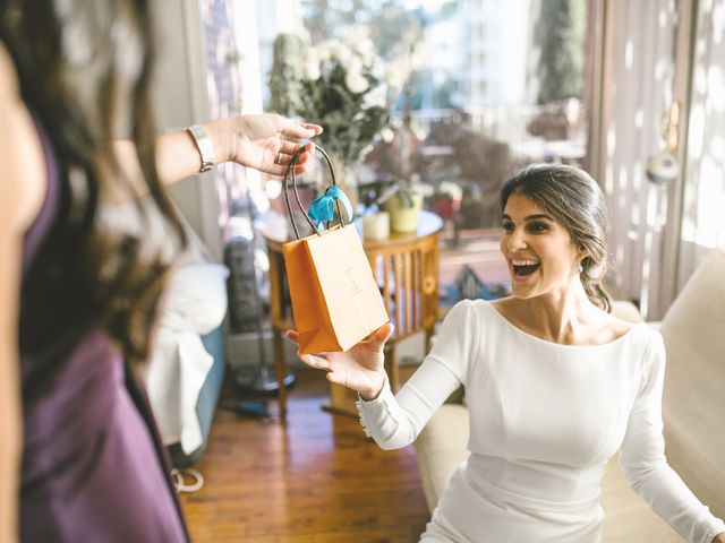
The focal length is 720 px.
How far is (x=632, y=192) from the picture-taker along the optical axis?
3287 millimetres

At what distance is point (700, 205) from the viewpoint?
8.95 ft

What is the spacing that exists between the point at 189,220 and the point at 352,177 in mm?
939

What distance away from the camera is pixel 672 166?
2598mm

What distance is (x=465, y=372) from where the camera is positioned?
1.53m

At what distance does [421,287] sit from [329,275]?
1.77 metres

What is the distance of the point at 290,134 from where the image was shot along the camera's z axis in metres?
1.22

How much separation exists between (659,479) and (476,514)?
14.5 inches

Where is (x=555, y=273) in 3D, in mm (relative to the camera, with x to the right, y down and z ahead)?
(403, 4, 1498)

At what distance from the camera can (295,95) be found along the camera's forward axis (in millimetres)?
2670

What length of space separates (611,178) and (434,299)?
1212mm

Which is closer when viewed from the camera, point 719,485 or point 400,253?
point 719,485

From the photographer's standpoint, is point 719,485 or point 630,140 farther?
point 630,140

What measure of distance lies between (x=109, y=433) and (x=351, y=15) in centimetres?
303

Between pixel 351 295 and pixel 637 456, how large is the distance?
74 centimetres

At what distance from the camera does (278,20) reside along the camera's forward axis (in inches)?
131

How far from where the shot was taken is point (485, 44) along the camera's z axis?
11.4ft

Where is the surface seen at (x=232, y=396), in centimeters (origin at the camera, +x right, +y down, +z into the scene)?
(-59, 57, 329)

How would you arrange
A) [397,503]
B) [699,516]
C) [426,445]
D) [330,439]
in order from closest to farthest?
[699,516] < [426,445] < [397,503] < [330,439]

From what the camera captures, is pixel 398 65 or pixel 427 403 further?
pixel 398 65

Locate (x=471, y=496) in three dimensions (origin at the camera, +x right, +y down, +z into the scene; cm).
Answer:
(23, 47, 152)

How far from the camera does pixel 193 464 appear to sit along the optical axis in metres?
2.66

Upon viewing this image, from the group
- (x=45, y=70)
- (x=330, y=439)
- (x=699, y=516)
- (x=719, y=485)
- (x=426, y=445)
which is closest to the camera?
(x=45, y=70)
